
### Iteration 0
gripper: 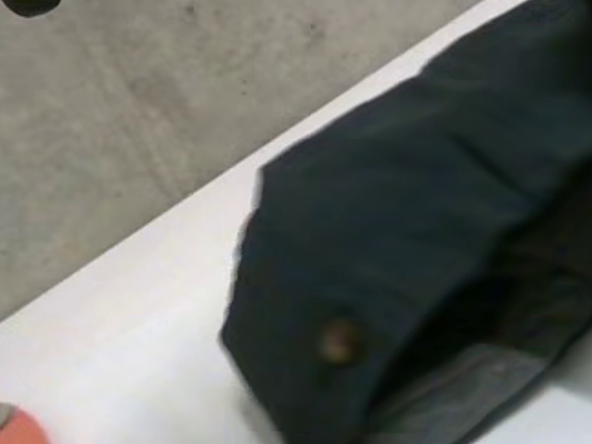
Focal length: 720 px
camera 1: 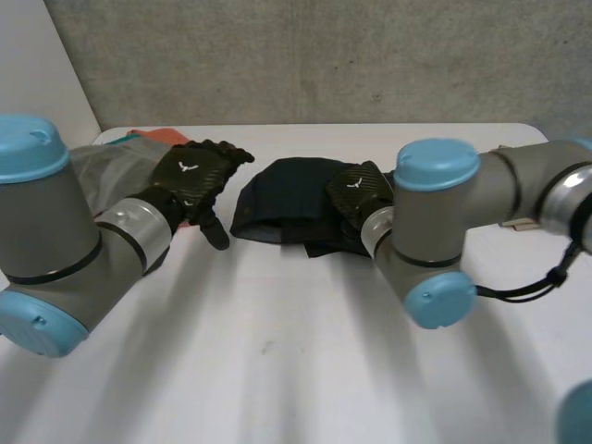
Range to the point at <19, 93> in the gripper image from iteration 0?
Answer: About 0.61 meters.

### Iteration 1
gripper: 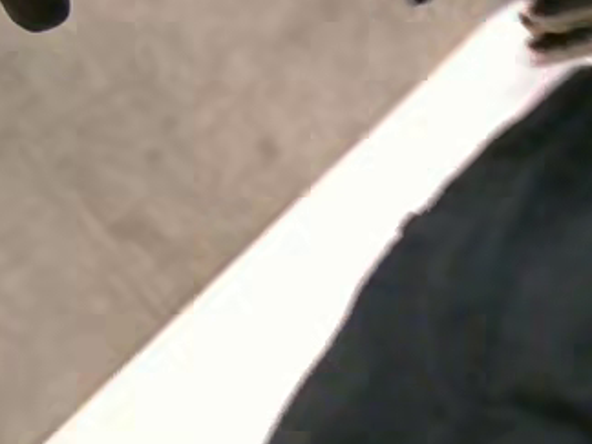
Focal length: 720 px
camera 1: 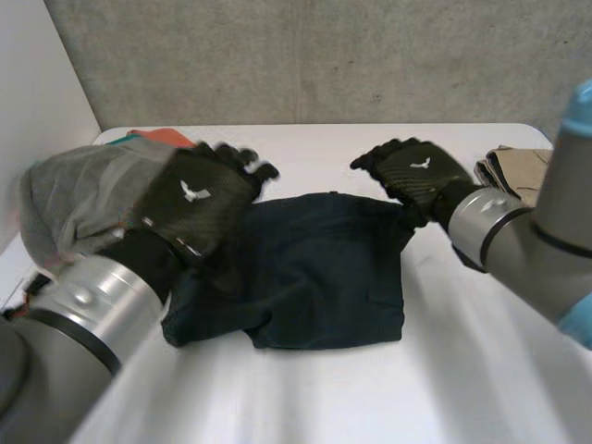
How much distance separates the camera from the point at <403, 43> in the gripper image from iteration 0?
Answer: 0.80 meters.
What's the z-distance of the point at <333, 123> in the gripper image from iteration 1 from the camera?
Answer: About 0.90 meters from the camera.
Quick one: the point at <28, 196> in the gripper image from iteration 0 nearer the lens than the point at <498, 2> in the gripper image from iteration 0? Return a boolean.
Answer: true
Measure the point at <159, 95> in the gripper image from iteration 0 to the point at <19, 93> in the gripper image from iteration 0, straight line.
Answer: About 0.12 meters, straight-line.
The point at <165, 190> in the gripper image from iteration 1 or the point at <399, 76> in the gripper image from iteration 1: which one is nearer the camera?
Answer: the point at <165, 190> in the gripper image from iteration 1
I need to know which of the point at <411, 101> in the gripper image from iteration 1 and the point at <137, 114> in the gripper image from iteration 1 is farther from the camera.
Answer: The point at <411, 101> in the gripper image from iteration 1 is the farther one.
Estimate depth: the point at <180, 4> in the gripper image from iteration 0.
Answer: It's roughly 0.67 meters from the lens.
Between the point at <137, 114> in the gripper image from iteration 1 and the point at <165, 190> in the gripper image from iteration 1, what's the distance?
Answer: My estimate is 0.09 meters.
